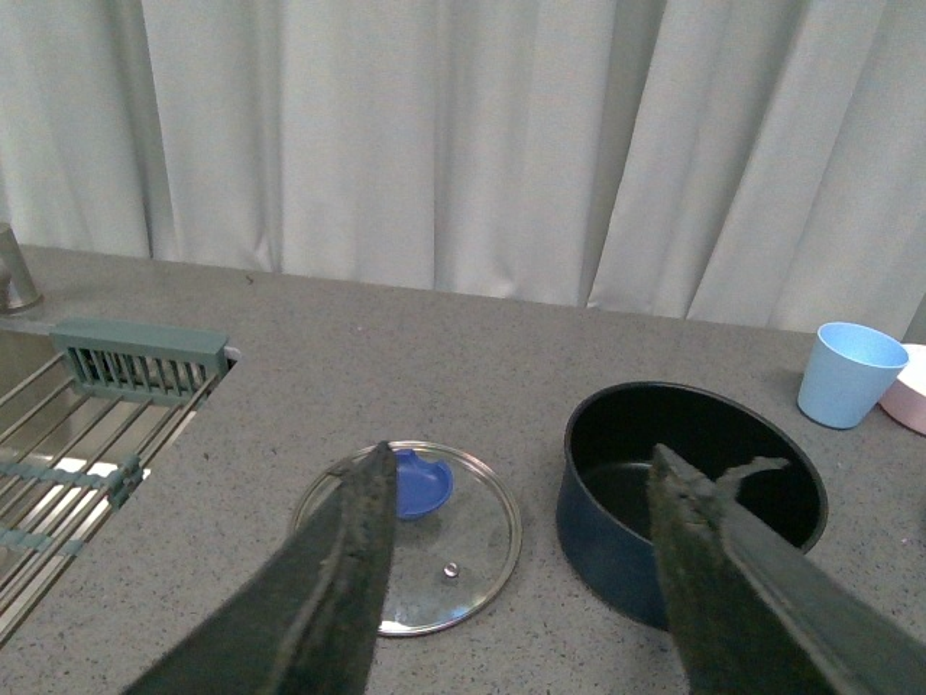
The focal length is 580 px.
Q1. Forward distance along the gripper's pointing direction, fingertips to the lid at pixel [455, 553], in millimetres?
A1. 205 mm.

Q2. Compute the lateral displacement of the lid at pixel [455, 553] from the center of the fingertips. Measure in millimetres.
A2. 15 mm left.

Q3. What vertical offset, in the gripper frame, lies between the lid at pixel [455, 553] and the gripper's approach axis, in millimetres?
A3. 258 mm down.

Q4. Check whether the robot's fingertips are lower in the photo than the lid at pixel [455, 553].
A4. No.

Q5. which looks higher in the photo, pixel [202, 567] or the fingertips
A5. The fingertips.

